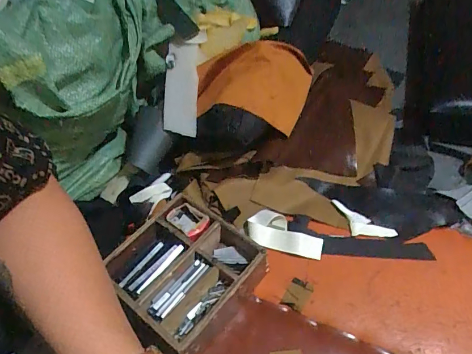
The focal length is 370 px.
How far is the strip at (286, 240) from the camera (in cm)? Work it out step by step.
Endpoints: (246, 221), (322, 249)
Actual span ≈ 15.9 cm
Apparent span = √((322 − 246)² + (249 − 221)²) = 81 px
Distance from the camera = focal length × actual span / apparent span = 370 × 15.9 / 81 = 72.6 cm
